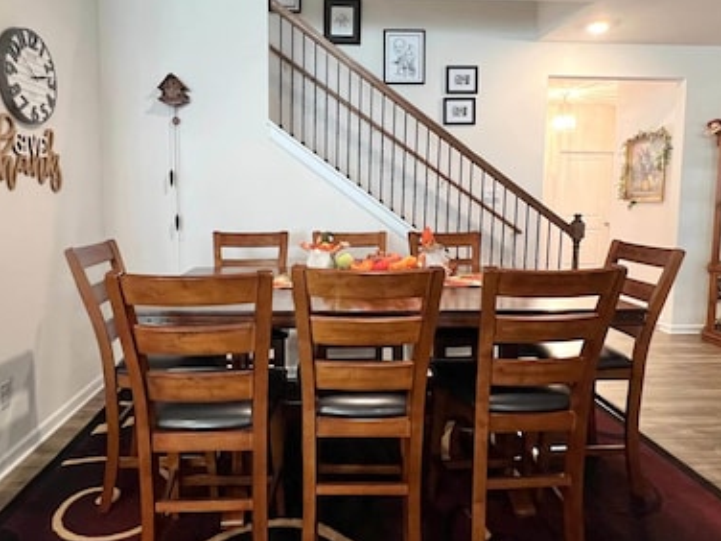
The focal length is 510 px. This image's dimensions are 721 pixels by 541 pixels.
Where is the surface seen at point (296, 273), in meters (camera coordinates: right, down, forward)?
(-0.18, 0.00, 1.37)

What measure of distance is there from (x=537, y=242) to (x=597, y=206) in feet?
7.49

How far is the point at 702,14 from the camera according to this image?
3.79 m

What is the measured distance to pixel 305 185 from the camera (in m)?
3.55

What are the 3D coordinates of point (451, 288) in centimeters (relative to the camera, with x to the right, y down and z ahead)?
(41, 7, 237)

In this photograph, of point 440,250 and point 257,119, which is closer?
point 440,250

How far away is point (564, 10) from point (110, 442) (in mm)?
4153

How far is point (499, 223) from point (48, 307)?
11.8 feet

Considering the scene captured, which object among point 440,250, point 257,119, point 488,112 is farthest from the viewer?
point 488,112

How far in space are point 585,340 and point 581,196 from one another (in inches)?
207

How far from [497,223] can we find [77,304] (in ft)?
11.2

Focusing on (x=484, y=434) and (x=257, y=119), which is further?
(x=257, y=119)

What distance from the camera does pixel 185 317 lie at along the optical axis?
187 centimetres

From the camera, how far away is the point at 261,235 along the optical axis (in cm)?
318

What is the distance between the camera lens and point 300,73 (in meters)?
4.24

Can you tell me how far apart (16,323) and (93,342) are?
0.89 m

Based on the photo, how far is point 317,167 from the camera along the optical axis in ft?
11.6

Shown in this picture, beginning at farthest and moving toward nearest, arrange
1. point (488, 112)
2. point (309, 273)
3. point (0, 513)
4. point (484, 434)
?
point (488, 112), point (0, 513), point (484, 434), point (309, 273)

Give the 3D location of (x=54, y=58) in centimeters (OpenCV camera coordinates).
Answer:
(-171, -119, 268)

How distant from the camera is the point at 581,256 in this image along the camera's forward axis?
6398mm

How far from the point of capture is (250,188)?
3.53 metres

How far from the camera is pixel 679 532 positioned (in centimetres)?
205

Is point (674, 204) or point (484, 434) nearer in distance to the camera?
point (484, 434)
